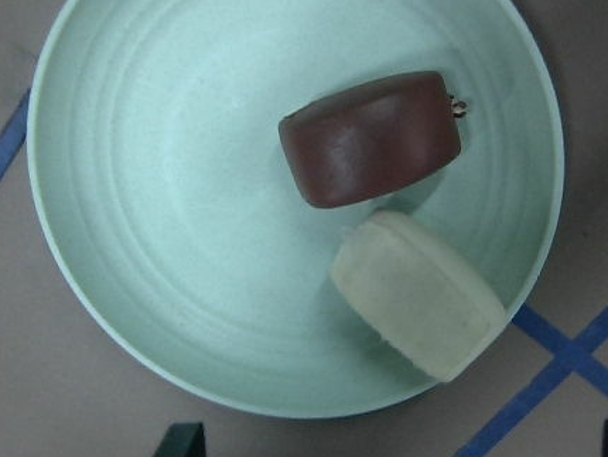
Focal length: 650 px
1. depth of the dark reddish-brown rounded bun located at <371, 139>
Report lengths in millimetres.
214
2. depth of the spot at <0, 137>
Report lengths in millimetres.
282
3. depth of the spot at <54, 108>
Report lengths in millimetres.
249
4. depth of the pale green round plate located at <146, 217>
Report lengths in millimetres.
273
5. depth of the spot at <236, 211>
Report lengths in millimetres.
269
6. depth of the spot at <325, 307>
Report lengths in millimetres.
274
